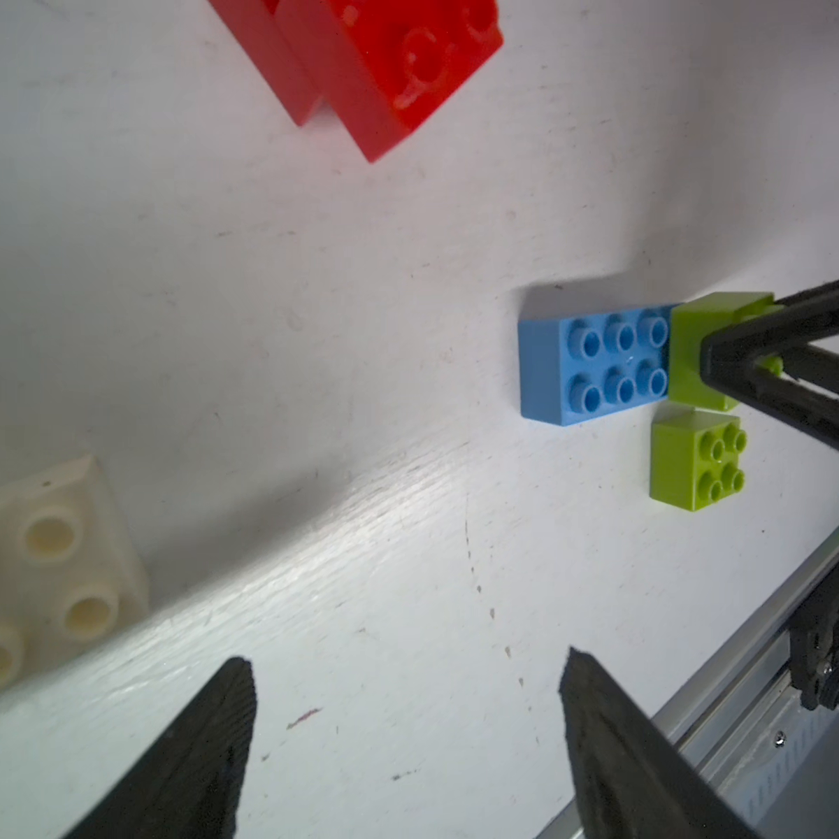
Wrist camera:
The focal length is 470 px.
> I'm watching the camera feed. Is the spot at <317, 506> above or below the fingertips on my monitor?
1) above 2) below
1
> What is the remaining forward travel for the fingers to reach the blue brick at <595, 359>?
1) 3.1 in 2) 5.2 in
1
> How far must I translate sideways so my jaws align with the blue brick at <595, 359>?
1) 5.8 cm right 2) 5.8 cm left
1
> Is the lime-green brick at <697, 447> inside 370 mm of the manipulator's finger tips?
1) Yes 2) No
1
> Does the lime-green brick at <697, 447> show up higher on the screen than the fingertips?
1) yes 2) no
1
